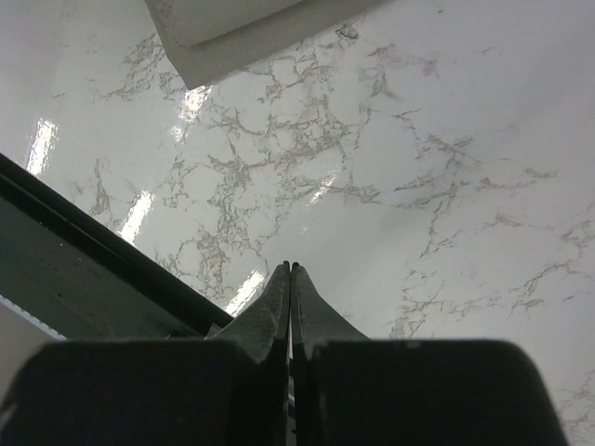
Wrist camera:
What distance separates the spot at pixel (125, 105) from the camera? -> I'd say 25.2 cm.
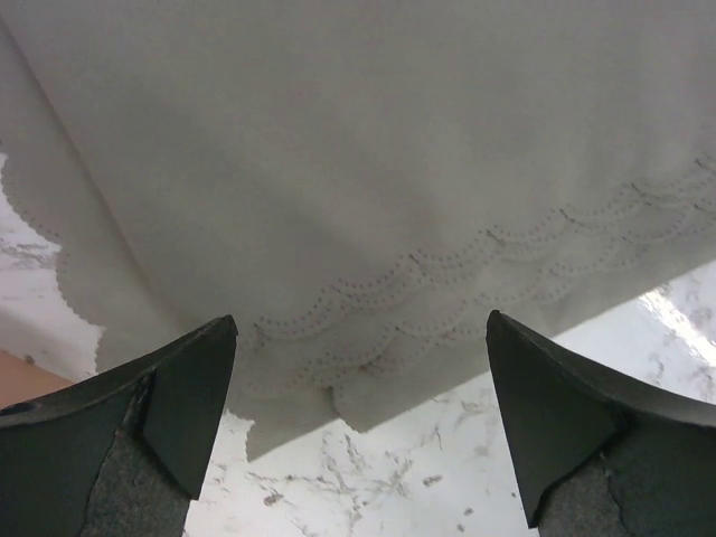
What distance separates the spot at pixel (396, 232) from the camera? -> I'd say 18.5 cm.
